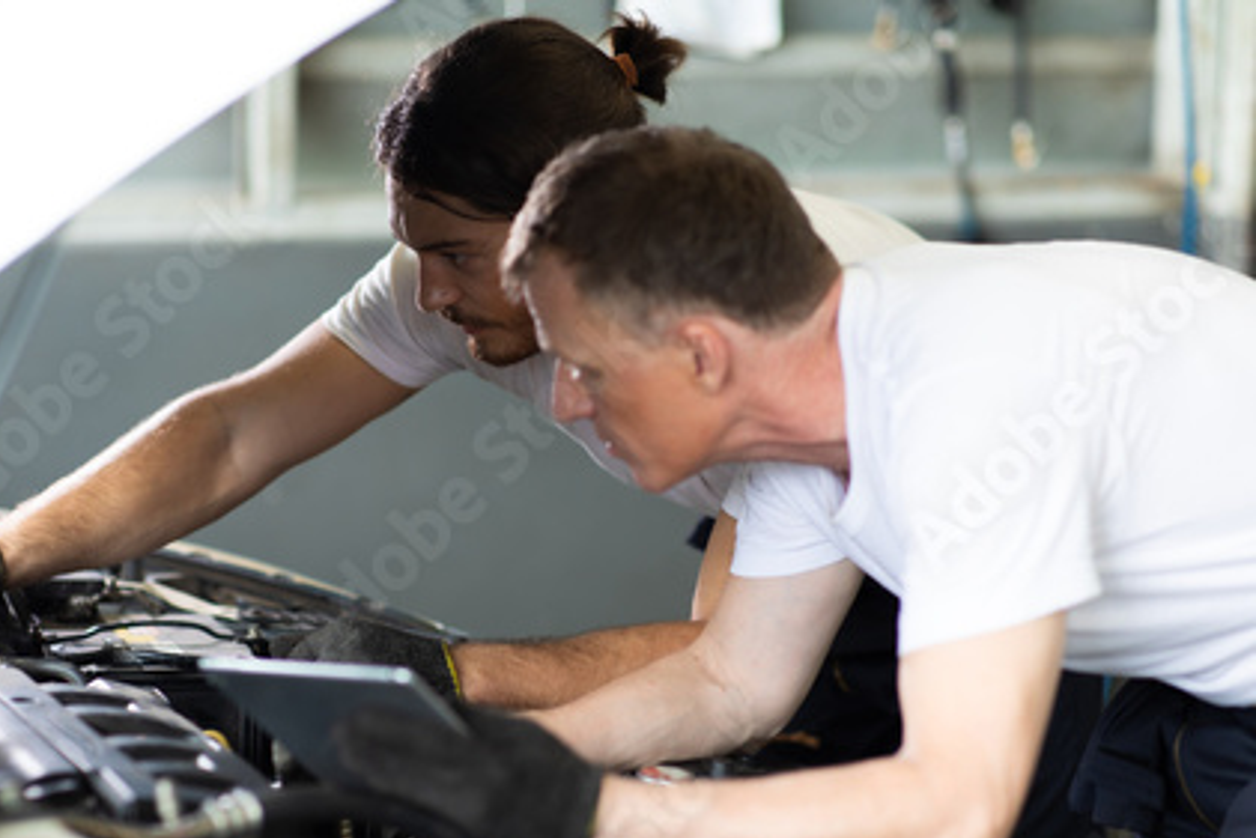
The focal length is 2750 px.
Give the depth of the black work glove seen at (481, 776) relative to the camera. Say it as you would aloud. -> One hundred fifty-seven centimetres.
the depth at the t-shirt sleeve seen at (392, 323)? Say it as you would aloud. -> Two hundred thirty-two centimetres.
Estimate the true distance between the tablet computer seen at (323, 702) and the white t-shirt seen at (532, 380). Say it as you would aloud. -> Sixty-nine centimetres.
